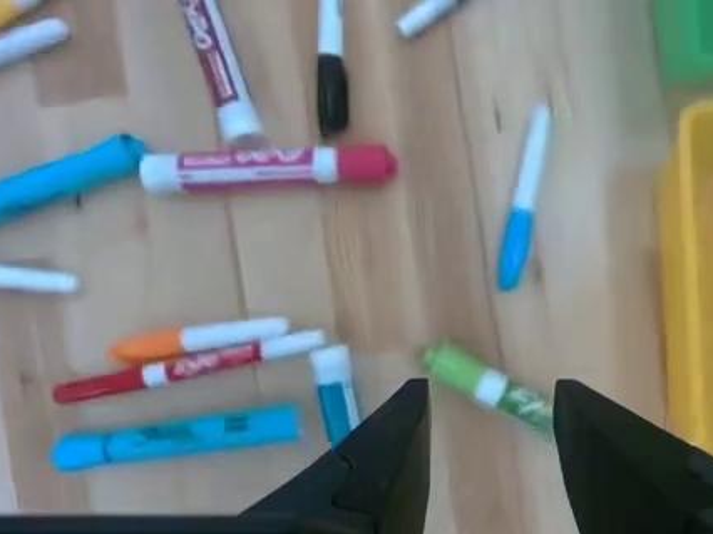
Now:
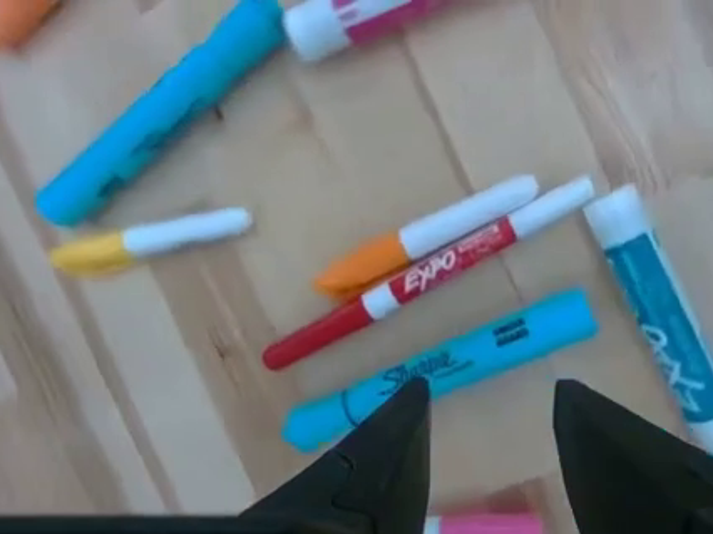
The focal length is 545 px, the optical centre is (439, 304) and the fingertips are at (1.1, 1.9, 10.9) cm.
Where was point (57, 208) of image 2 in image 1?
out of view
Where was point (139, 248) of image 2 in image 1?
out of view
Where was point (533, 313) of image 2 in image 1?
[256, 414]
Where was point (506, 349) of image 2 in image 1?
[230, 434]
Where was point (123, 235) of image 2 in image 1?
out of view
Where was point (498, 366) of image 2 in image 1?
[222, 445]
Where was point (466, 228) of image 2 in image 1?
[230, 341]
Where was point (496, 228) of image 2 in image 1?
[250, 348]
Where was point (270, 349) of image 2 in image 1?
[61, 387]
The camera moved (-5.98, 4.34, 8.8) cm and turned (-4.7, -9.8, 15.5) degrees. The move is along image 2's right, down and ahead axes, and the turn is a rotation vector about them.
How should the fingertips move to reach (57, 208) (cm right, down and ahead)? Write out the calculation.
In image 1: out of view, so can't triangulate
Depth by eye ≈ 21.0 cm
Right of the camera ≈ -14.9 cm
Down from the camera ≈ -3.7 cm
Offset = (right, down, depth) − fingertips = (-14.9, -3.7, 21.0) − (1.1, 1.9, 10.9) = (-16.0, -5.6, 10.1) cm
Is that point where the fingertips would close? no
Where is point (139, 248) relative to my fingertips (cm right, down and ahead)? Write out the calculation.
In image 1: out of view, so can't triangulate
Depth by eye ≈ 21.2 cm
Right of the camera = (x − centre x) × depth ÷ focal length = (139 − 439) × 21.2 ÷ 545 = -11.7 cm
Down from the camera = (y − centre y) × depth ÷ focal length = (248 − 304) × 21.2 ÷ 545 = -2.2 cm
Offset = (right, down, depth) − fingertips = (-11.7, -2.2, 21.2) − (1.1, 1.9, 10.9) = (-12.8, -4.1, 10.3) cm
Is that point where the fingertips would close? no
